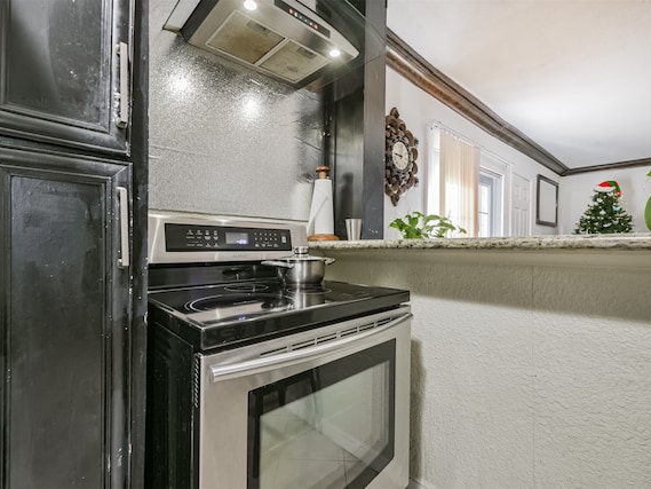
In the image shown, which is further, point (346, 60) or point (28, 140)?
point (346, 60)

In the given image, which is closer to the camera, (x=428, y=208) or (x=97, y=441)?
(x=97, y=441)

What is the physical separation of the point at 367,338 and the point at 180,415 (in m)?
0.47

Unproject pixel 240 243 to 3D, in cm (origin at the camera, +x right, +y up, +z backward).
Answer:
(-31, 0, -116)

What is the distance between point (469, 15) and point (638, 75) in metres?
1.67

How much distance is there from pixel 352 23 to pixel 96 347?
1.38 meters

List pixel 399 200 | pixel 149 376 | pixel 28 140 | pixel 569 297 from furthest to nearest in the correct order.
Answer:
pixel 399 200, pixel 569 297, pixel 149 376, pixel 28 140

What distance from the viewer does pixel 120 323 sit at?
634mm

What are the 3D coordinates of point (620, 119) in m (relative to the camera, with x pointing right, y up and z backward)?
(2.90, 1.23, -3.23)

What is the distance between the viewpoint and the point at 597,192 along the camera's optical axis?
328 centimetres

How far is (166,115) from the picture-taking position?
112cm

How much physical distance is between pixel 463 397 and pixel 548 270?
0.49 meters

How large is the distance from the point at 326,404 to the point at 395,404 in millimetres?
302

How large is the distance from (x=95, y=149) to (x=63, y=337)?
1.18 ft

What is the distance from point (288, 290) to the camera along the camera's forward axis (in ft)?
3.35

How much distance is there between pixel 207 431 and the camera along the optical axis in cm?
57

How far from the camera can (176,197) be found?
1.15 meters

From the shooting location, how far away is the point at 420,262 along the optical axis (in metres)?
1.18

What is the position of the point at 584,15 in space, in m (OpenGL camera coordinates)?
(1.42, 1.26, -1.79)

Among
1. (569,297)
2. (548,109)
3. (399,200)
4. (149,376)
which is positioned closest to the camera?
(149,376)

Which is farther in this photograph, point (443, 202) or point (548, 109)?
point (548, 109)

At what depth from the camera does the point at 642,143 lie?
3934 millimetres

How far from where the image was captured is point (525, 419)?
941mm
